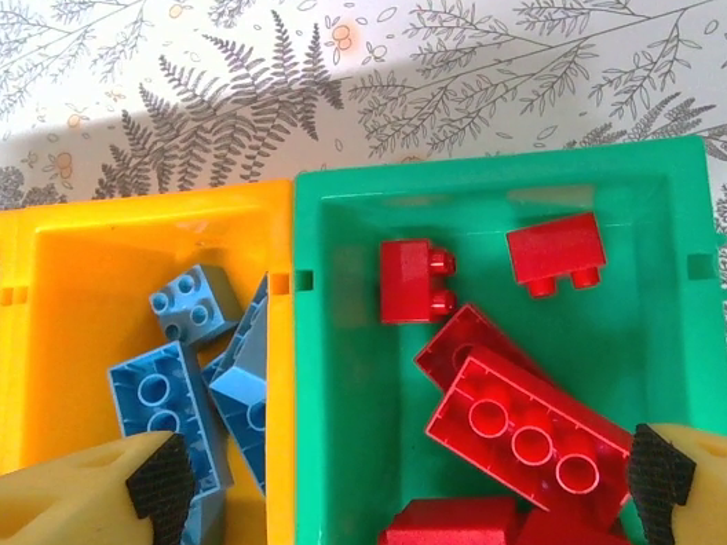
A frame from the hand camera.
1. What lateral correction lines the TCP up with the studs-up blue brick at <196, 307>? I need it in m. Answer in JSON. Use signs: + is right.
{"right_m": -0.093}
2. Along the approach direction, how far must the gripper still advance to reach the studs-up blue brick at <196, 307>? I need it in m. Answer in JSON.
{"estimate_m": 0.139}
